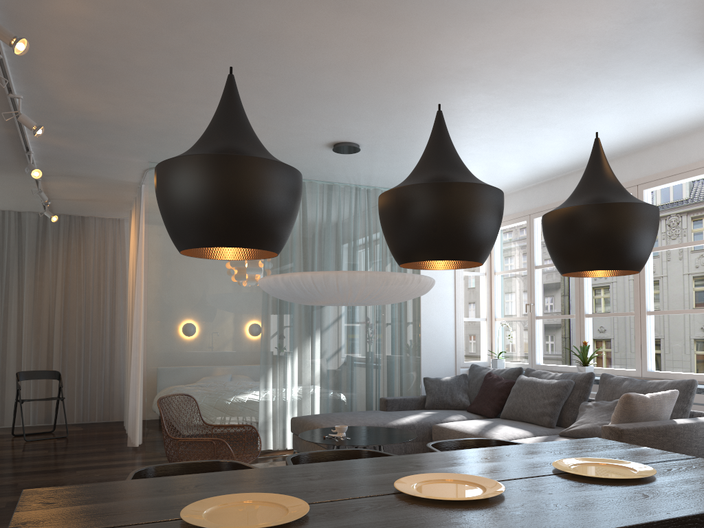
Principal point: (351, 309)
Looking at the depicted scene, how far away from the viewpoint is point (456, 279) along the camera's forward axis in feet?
22.6

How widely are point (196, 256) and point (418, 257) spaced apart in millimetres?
671

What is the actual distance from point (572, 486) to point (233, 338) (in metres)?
4.28

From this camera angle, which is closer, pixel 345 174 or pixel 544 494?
pixel 544 494

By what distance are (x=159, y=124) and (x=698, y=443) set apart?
14.2 ft

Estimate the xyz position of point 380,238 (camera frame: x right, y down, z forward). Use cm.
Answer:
(31, -77, 654)

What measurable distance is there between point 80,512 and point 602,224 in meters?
1.89

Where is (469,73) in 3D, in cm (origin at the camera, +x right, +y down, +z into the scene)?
(72, -145, 373)

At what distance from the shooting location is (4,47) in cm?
338

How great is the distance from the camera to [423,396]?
20.7ft

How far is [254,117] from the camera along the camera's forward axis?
14.7 ft

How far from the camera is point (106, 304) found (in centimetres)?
815

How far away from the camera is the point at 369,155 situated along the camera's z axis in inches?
213

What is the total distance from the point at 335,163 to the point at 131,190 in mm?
2510

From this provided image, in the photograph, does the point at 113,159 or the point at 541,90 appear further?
the point at 113,159

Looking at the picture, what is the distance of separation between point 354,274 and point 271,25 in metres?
1.77

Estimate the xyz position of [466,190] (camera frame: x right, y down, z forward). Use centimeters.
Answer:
(34, -36, 181)

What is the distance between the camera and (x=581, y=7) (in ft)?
9.79

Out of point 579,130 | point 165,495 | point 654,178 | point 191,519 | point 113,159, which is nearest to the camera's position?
point 191,519

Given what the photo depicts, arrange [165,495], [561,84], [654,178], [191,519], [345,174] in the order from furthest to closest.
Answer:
[345,174]
[654,178]
[561,84]
[165,495]
[191,519]

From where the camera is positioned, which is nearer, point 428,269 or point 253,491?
point 253,491

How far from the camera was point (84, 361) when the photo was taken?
807 cm

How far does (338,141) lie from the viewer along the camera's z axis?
5040mm
